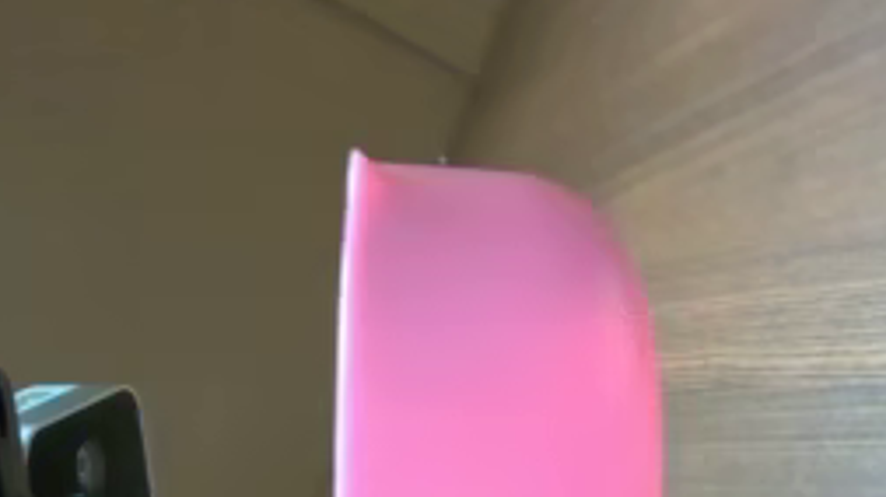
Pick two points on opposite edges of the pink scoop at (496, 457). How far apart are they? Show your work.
True size ≈ 3.2 cm
Edge pixels: (336, 454), (658, 462)
Size in the image = √((658 - 336)² + (462 - 454)²) = 322 px
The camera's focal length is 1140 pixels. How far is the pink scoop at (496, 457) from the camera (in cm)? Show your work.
Depth = focal length × true size / size in the image = 1140 × 3.2 / 322 = 11.3 cm
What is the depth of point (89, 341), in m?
0.81
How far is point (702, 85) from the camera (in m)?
0.54
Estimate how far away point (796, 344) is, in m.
0.40
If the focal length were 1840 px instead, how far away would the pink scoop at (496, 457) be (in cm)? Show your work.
Depth = focal length × true size / size in the image = 1840 × 3.2 / 322 = 18.3 cm
